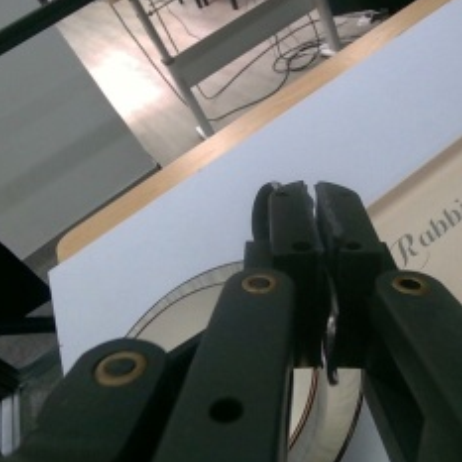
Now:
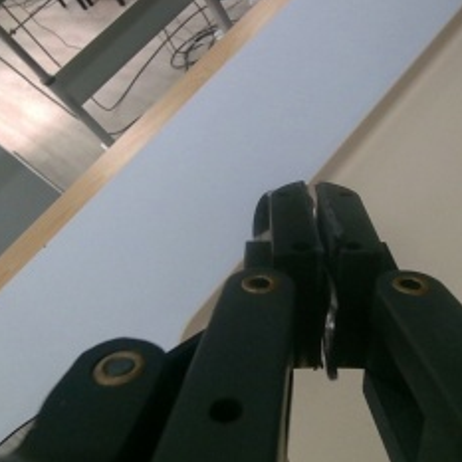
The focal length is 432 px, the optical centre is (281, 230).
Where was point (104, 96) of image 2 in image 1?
[206, 86]
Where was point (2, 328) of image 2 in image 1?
[161, 222]
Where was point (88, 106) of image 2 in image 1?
[194, 90]
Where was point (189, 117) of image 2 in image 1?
[336, 90]
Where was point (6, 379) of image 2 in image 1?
[166, 256]
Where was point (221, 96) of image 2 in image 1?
[367, 76]
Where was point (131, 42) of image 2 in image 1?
[247, 40]
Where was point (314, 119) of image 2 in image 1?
[455, 102]
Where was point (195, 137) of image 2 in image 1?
[342, 105]
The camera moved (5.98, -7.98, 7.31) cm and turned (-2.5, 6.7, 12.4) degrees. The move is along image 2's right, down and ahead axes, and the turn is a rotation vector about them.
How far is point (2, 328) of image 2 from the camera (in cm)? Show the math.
Match in image 1: (161, 222)
Lens distortion: small
Without the rotation = (161, 222) rotated by (2.5, -6.7, -12.4) degrees = (104, 235)
Parallax in x = 104 - 2 = 102 px
Pixels from centre = 104 - 281 = -177 px
Depth = (focal length * move right - pixels from centre * move ahead) / parallax = (432 * 5.98 - (-177) * 7.31) / 102 = (2583.36 - (-1293.87)) / 102 = 3877.23 / 102 = 38.0 cm
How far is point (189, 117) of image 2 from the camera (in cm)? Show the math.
Match in image 1: (336, 90)
Lens distortion: small
Without the rotation = (336, 90) rotated by (2.5, -6.7, -12.4) degrees = (252, 66)
Parallax in x = 252 - 189 = 63 px
Pixels from centre = 252 - 281 = -29 px
Depth = (focal length * move right - pixels from centre * move ahead) / parallax = (432 * 5.98 - (-29) * 7.31) / 63 = (2583.36 - (-211.99)) / 63 = 2795.35 / 63 = 44.4 cm
